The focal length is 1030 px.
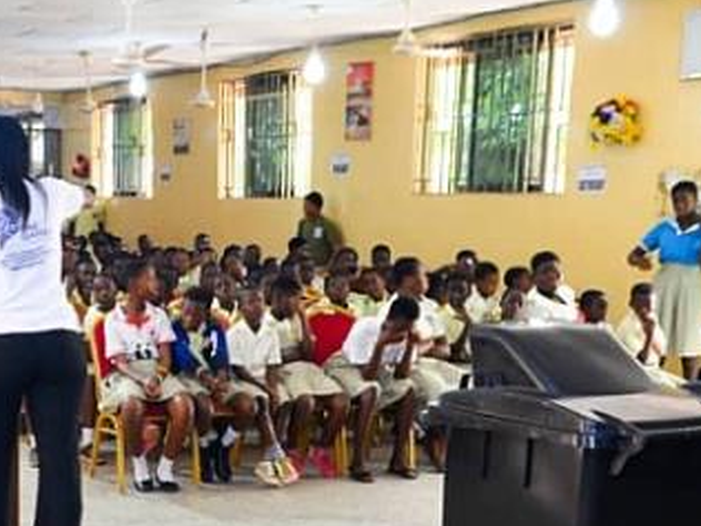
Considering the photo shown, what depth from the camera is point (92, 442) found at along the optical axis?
535 centimetres

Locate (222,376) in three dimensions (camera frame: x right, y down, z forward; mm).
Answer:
(-665, 589, 5341)

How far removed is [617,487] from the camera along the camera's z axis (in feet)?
7.79

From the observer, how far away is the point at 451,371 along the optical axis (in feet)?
19.8

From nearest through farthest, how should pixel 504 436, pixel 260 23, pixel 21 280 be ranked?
1. pixel 504 436
2. pixel 21 280
3. pixel 260 23

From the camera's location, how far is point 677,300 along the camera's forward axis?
708 centimetres

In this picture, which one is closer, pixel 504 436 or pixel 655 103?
pixel 504 436

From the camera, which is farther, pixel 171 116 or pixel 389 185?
pixel 171 116

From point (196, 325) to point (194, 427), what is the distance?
21.8 inches

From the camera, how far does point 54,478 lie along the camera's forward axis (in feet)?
10.8

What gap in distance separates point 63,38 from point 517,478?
8435mm

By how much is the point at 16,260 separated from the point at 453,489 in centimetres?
151

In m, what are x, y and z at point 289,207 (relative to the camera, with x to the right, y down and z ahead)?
(-0.67, -0.59, 11.10)

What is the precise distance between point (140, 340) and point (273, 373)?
775mm

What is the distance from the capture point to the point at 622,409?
7.98 feet

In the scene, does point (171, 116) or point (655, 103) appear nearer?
point (655, 103)

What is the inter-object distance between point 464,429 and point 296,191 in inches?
338

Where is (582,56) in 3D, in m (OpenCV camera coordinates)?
(1.67, -1.52, 8.11)

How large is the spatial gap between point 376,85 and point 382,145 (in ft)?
1.89

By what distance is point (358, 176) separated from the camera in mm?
10107

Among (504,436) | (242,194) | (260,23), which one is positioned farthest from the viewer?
(242,194)

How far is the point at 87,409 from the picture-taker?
5.42 metres

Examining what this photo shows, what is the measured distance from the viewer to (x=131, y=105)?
1437 centimetres
